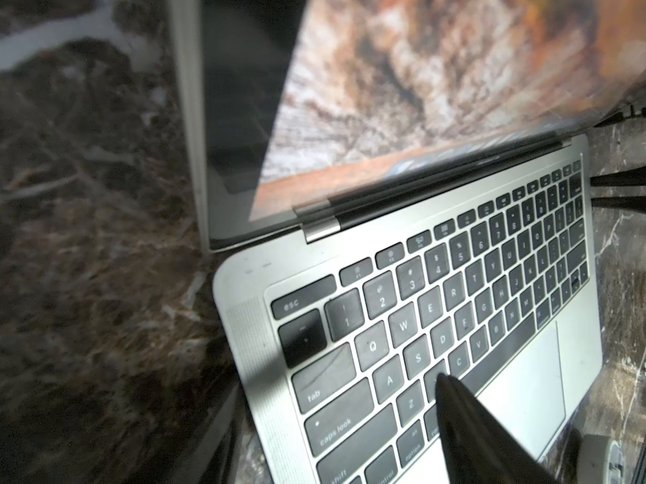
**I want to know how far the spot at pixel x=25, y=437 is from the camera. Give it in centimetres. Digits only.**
7.8

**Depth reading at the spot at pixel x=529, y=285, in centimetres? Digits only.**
18.1

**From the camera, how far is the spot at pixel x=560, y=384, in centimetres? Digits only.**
21.2

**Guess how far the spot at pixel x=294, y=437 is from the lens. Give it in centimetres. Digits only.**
10.2

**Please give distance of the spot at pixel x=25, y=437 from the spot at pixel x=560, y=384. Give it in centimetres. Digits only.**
30.9

